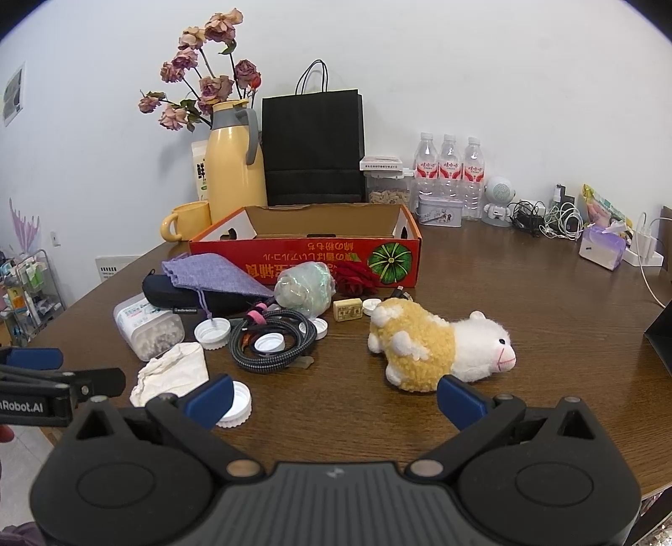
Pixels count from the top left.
Operator: Are the camera and point (x=582, y=386) separated by more than 0.1 metres?
Robot: yes
Operator: I'm trying to tell which is farther from the camera, point (x=555, y=339) or point (x=347, y=230). Tell me briefly.
Robot: I think point (x=347, y=230).
Operator: Determine the distance from point (x=582, y=386) to point (x=363, y=328). Tell me briefly.
Robot: Around 0.250 metres.
Operator: camera distance: point (x=363, y=328) less than point (x=491, y=261)?
Robot: yes
Operator: Which has more distance from the camera: point (x=195, y=474) or point (x=327, y=354)? Tell me briefly.
Robot: Point (x=327, y=354) is the more distant one.
Operator: Find the distance between point (x=327, y=354) and point (x=555, y=339). Tell me briefly.
Robot: Just about 0.268 metres.
